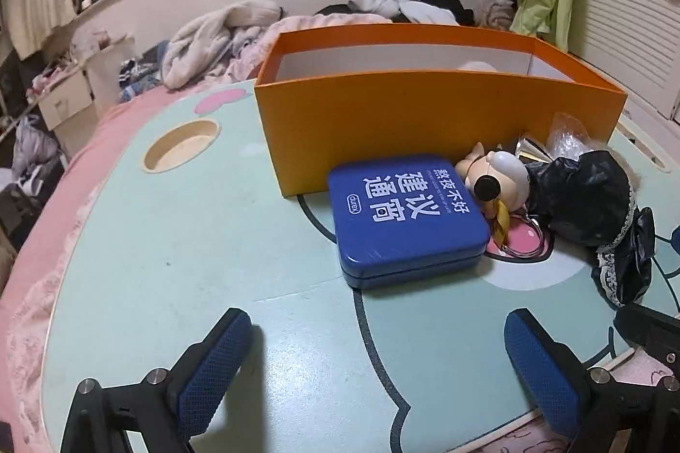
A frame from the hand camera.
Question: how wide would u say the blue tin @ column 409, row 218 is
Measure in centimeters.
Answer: 6.4 cm

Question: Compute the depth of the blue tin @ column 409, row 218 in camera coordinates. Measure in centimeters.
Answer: 12.5 cm

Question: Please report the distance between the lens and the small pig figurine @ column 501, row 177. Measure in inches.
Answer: 5.2 in

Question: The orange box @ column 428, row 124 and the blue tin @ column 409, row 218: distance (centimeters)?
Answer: 5.2 cm

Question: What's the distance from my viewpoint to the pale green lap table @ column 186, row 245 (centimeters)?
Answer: 14.1 cm

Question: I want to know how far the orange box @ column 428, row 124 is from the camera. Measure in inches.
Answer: 5.6 in

